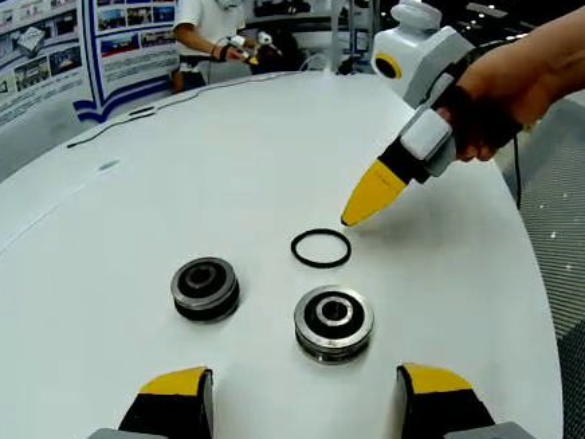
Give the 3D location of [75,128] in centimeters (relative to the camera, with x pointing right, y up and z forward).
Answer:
(-81.0, 35.7, 79.5)

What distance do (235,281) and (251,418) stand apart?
8.2 centimetres

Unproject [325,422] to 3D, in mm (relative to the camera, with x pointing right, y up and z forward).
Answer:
(15, -93, 106)

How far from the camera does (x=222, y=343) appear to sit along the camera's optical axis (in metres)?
0.15

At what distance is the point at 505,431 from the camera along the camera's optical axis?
43 millimetres

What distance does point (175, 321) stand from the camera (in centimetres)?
15.9

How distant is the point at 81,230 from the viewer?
253mm

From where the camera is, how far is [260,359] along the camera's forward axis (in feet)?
0.45

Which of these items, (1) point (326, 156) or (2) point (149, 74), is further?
(2) point (149, 74)

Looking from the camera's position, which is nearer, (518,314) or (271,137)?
(518,314)

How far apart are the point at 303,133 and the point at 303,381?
400 mm

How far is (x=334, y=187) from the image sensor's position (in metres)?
0.29

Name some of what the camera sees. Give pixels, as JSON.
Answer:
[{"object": "ring", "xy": [321, 249]}]

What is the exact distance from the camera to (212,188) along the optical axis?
12.00 inches

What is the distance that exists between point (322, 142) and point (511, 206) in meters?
0.28

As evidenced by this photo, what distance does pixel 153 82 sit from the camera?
2167 mm

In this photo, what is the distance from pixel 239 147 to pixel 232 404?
363 mm

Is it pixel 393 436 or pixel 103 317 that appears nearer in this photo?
pixel 393 436
